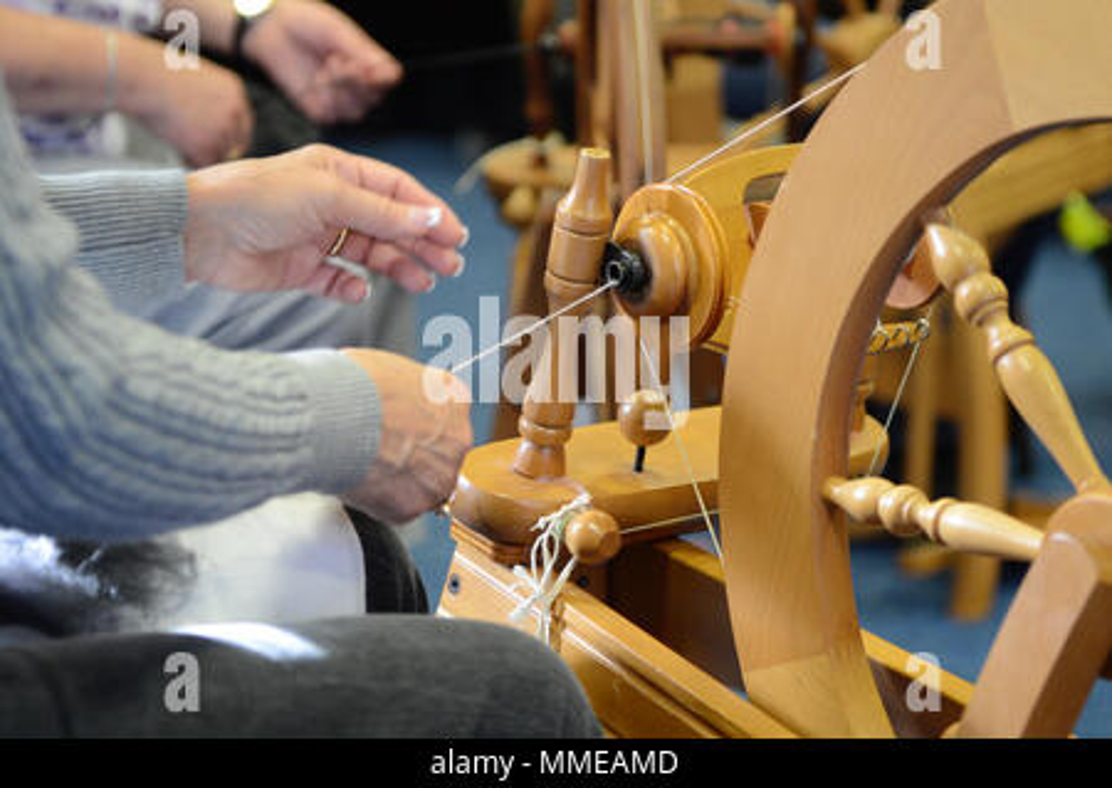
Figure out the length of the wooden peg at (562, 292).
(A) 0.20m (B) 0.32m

A

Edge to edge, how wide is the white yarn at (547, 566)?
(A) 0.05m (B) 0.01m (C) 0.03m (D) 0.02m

C

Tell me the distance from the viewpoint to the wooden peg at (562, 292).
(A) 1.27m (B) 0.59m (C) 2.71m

A

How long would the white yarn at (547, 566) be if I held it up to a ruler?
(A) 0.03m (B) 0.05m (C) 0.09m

C

